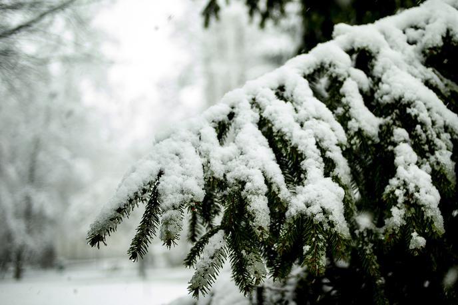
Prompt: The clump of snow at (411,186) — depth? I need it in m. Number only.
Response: 0.478

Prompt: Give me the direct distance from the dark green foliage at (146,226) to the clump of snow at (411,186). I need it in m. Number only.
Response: 0.385

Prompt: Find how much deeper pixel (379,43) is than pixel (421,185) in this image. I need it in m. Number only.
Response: 0.141

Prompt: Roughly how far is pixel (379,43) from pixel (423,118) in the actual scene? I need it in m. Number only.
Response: 0.172

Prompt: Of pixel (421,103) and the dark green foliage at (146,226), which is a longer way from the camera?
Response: pixel (421,103)

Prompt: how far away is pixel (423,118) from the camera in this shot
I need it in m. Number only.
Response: 0.538

